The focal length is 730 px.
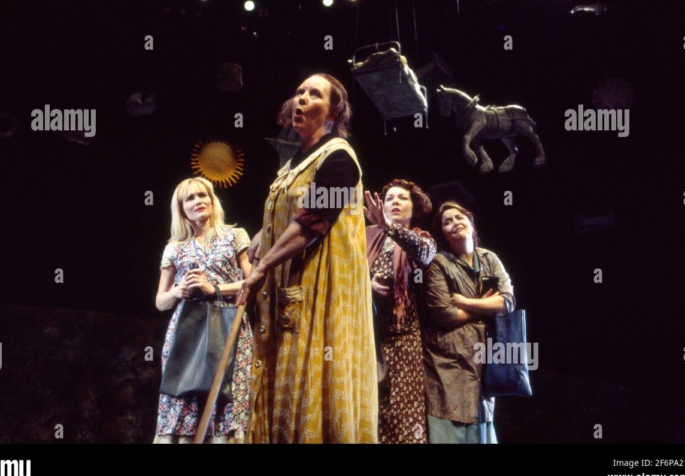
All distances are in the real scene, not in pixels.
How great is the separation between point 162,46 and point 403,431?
3236mm

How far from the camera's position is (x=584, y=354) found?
4674mm

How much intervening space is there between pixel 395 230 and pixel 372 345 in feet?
2.81

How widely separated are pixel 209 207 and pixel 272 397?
4.87 ft

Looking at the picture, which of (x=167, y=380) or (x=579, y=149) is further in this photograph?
(x=579, y=149)

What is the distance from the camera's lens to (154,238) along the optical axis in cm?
486

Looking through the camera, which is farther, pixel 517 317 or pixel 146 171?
pixel 146 171

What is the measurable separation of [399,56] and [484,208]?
1184 millimetres

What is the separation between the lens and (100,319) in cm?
483

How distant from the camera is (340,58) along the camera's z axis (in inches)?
200

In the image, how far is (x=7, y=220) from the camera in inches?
189

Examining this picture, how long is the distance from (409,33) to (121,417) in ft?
10.7

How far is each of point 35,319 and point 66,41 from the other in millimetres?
1913

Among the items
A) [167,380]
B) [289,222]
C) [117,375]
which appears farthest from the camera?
[117,375]

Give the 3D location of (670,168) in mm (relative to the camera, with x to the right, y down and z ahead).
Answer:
(2133, -454, 4744)

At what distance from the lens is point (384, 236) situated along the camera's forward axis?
3.80m

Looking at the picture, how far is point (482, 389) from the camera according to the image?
357cm

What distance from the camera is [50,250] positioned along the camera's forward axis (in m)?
4.81

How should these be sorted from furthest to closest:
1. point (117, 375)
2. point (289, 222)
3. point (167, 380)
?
point (117, 375)
point (167, 380)
point (289, 222)

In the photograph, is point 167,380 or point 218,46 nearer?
point 167,380

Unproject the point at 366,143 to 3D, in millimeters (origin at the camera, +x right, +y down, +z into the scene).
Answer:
(163, -634, 4870)

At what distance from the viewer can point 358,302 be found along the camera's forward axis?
8.53 ft
